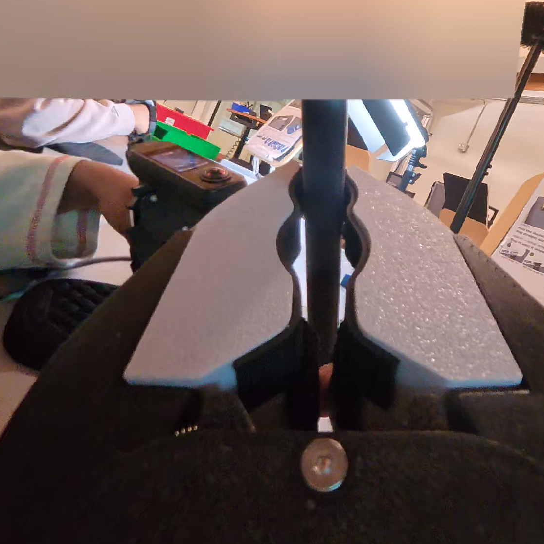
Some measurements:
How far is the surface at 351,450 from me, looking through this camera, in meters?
It's 0.056 meters away.
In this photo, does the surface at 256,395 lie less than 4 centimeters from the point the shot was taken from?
No
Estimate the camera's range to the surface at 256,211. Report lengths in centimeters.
Somewhere near 10.3 centimeters.
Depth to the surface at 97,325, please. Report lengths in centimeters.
The surface at 97,325 sits about 8.1 centimeters away.
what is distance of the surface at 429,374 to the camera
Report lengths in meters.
Roughly 0.066 meters.
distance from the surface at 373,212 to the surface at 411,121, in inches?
I'd say 38.1 inches.
